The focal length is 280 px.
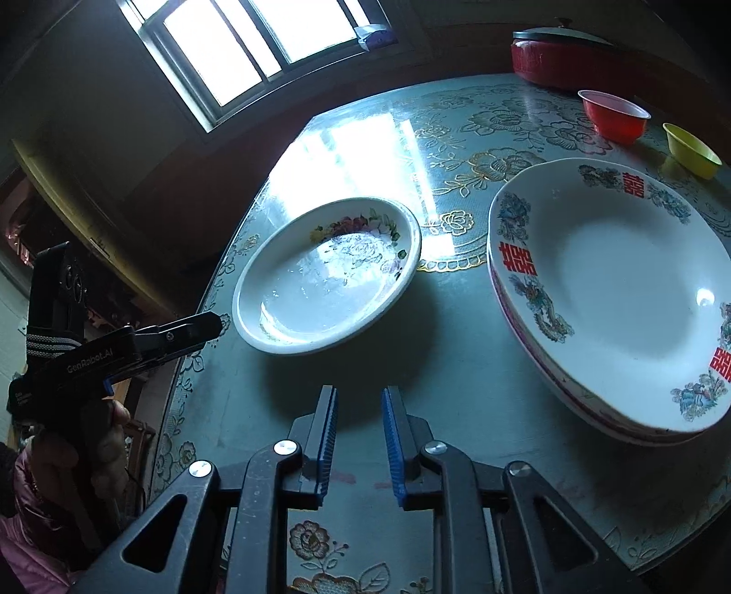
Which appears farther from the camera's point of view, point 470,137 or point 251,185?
point 251,185

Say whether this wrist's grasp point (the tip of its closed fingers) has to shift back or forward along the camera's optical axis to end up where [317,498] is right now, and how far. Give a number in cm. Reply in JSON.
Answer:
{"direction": "back", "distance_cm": 6.4}

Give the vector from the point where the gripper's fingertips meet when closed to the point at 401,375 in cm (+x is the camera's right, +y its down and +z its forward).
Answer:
(2.4, -0.4, 3.3)

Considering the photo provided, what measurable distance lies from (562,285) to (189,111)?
182.1 centimetres

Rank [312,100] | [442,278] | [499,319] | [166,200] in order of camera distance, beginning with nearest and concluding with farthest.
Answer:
[499,319], [442,278], [312,100], [166,200]

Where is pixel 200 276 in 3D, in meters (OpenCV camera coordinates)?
(-1.295, -0.355, 2.022)

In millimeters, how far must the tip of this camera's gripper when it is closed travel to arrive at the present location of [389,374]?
40

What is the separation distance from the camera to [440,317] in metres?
0.173

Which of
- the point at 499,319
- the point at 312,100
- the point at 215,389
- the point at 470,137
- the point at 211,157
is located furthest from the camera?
the point at 211,157

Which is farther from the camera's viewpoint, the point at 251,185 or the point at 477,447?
the point at 251,185

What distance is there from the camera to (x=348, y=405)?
0.164 metres

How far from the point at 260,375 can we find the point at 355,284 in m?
0.099

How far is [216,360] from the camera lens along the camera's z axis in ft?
0.761

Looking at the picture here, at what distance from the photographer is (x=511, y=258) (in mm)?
127

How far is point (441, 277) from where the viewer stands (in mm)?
190

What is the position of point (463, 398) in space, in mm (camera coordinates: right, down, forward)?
(56, 43, 141)

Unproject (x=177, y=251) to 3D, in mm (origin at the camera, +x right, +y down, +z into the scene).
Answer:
(-1467, -549, 1881)

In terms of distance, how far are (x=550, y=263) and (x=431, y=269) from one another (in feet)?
0.282

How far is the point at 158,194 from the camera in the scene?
1456mm

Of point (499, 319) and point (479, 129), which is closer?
point (499, 319)

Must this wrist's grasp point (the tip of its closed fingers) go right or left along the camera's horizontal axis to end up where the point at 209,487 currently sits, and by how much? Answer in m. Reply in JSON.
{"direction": "left", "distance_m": 0.041}

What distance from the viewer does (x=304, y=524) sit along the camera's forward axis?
5.08 inches

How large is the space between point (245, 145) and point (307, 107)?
1.377 ft

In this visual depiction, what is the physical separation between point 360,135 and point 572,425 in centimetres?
50.7

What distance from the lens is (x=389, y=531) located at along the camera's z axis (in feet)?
0.374

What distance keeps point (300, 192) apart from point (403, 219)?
22.3 centimetres

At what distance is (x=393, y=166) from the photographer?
0.307 m
